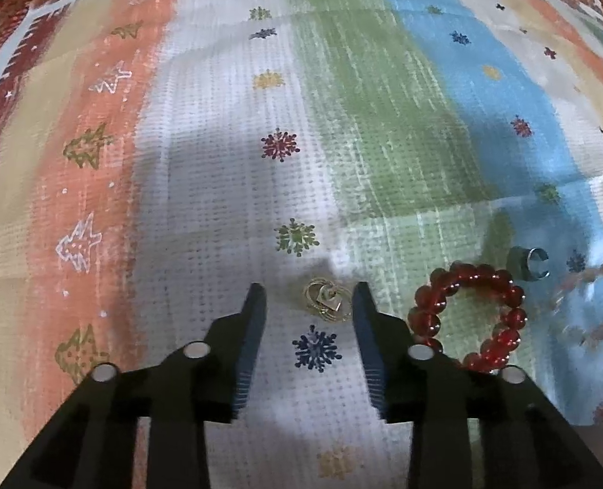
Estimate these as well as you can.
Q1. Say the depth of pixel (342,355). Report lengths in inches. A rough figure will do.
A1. 6 inches

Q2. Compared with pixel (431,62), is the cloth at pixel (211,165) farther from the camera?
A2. No

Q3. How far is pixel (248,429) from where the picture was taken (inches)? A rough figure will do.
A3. 5 inches

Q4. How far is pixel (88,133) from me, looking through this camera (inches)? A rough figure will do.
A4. 7 inches

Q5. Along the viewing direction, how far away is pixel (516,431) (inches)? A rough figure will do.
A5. 2 inches

